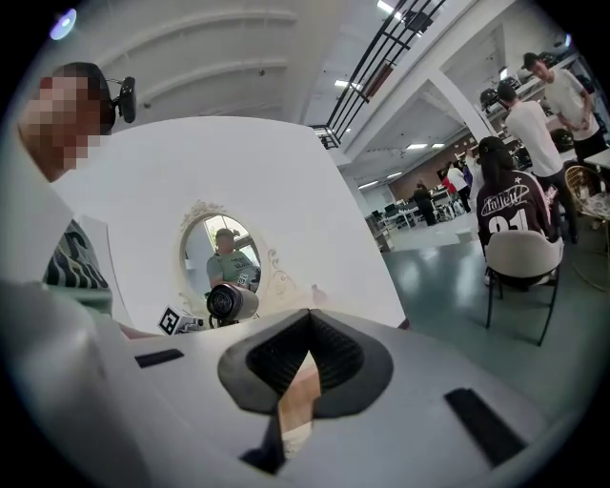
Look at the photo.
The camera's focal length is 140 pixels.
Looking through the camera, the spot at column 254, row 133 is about 95.8 centimeters away.
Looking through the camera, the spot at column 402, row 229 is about 536.1 centimeters away.
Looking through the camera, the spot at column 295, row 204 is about 94.5 centimeters away.
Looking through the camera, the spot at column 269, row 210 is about 88.1 centimeters away.
